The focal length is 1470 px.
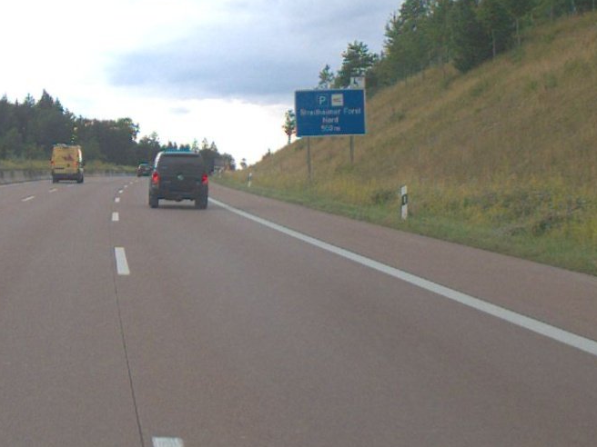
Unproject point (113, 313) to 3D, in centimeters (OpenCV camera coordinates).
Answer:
(-182, 86, 1450)

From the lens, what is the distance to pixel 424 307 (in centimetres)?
1595

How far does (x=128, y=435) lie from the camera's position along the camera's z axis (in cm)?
810

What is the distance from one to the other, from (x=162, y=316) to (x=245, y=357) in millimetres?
2961

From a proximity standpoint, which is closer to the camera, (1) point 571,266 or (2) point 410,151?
(1) point 571,266

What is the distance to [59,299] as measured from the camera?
15685mm

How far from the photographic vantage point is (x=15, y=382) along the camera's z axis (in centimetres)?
994

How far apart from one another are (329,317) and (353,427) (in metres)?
6.14

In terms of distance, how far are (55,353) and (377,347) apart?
275cm

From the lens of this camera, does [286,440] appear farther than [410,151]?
No

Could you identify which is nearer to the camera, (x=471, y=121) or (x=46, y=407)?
(x=46, y=407)

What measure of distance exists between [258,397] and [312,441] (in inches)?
57.0

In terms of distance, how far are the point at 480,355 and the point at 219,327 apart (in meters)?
2.67

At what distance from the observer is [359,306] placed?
15845 mm

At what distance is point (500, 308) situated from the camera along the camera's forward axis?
630 inches

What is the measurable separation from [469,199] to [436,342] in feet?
95.6

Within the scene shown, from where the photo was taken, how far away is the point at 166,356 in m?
11.4

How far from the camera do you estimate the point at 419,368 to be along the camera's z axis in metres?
11.2

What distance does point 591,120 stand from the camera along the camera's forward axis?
49.6m

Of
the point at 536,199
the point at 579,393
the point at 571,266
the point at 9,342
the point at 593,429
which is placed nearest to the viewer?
the point at 593,429

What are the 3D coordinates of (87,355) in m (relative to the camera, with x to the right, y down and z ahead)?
(-1.63, 0.99, 11.35)

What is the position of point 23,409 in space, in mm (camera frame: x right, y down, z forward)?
(-1664, 1081, 8846)

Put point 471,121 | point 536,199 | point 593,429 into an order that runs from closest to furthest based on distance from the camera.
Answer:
point 593,429 → point 536,199 → point 471,121
